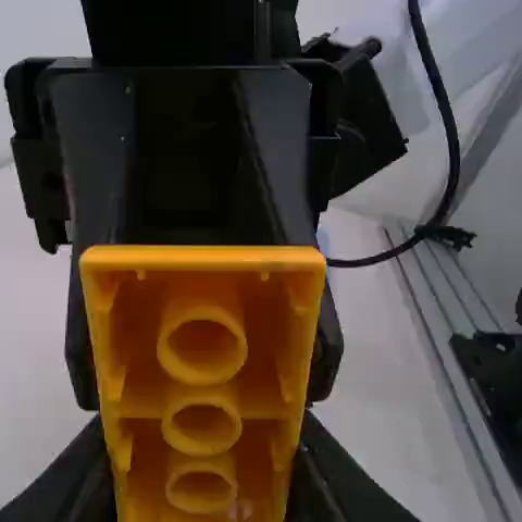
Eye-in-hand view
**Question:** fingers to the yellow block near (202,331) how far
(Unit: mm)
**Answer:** around 34mm

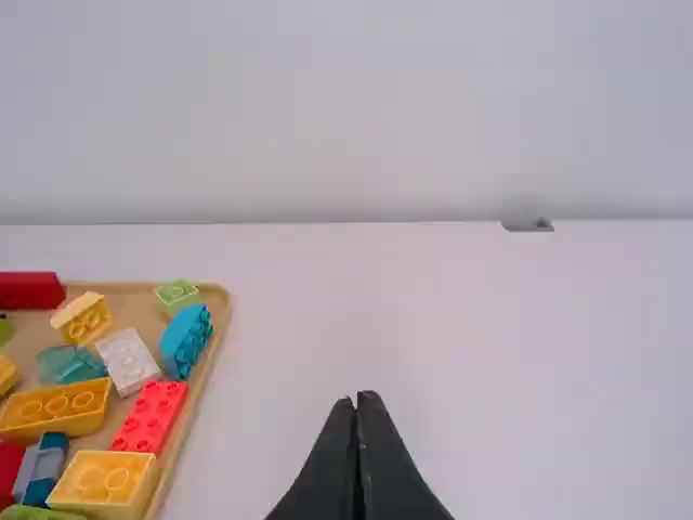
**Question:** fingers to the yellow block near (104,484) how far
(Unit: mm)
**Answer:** around 228mm

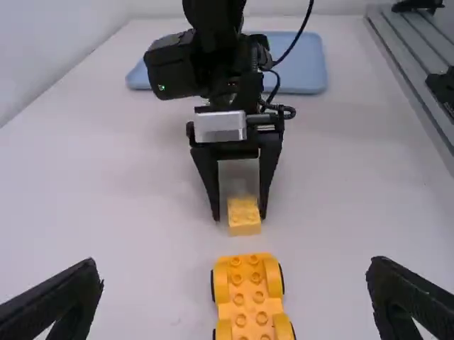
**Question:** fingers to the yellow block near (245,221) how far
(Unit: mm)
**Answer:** around 191mm

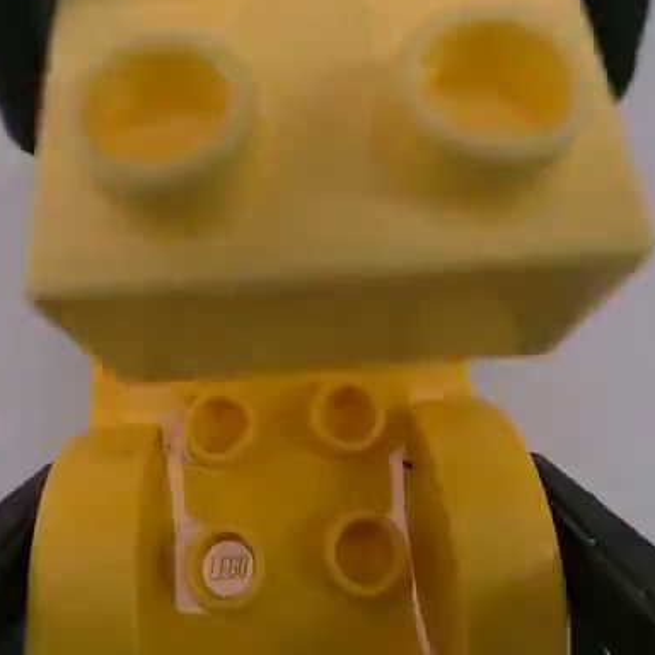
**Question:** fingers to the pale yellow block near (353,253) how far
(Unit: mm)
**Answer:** around 68mm

